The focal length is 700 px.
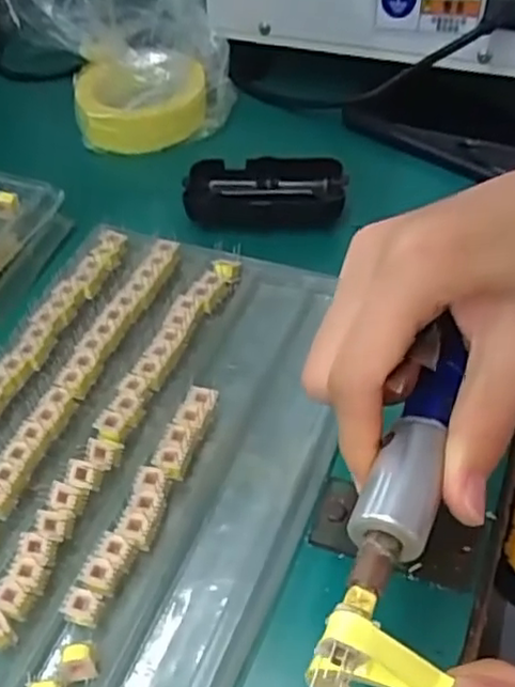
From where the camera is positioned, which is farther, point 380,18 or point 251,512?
point 380,18

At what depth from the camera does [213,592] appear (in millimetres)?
320

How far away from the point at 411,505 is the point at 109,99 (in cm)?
46.8

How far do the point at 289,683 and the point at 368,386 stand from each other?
0.512 feet

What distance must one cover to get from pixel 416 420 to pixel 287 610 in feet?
0.444

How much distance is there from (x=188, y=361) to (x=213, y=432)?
5.8 centimetres

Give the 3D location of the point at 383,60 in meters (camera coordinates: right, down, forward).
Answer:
(0.094, -0.209, 0.594)

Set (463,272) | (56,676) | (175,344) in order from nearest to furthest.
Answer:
(463,272), (56,676), (175,344)

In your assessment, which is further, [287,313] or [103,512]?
[287,313]

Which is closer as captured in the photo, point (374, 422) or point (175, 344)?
point (374, 422)

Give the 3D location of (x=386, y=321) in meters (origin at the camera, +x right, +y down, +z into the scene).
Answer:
(0.040, -0.005, 0.231)

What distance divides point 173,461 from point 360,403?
0.146 meters

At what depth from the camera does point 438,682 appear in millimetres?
192

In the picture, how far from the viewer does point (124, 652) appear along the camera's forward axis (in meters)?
0.296

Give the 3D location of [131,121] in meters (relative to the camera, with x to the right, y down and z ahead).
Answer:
(-0.098, -0.165, 0.576)

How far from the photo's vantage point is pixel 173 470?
351 millimetres

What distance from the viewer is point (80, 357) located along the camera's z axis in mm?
408

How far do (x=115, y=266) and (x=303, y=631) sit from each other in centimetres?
27.1

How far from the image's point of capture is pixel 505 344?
239mm

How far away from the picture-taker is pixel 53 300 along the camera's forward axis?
440mm

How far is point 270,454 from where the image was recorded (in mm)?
377

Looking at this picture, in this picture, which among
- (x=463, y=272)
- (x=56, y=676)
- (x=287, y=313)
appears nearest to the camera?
(x=463, y=272)

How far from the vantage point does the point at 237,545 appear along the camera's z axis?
0.340m
